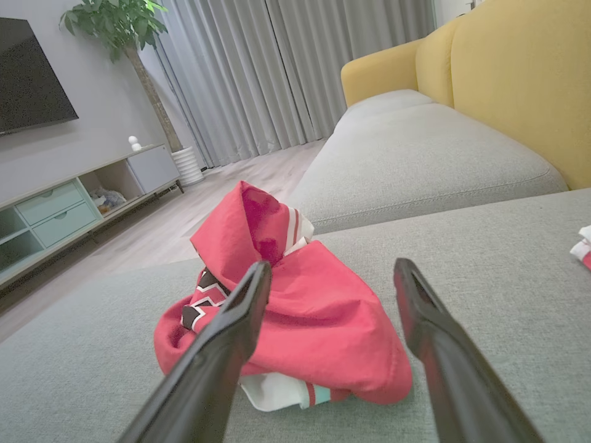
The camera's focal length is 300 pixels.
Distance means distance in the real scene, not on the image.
A straight line from the spot at pixel <311, 53> to the spot at pixel <212, 355> would be 369.1 cm long.
The spot at pixel <447, 288> lies at roughly 22.9 cm from the camera.
The range from the camera to the spot at pixel <572, 83> is 45.8 cm.
From the viewpoint, the spot at pixel <311, 53> is farther than the spot at pixel <212, 355> by approximately 323.0 cm.
The 3D distance between the spot at pixel <555, 312> and the spot at pixel <572, 83> comes to 49.0 cm.
Looking at the spot at pixel <555, 312> and the spot at pixel <237, 227>, the one further back is the spot at pixel <237, 227>.
The distance between the lens and the spot at pixel <466, 23> is 106.4 cm.
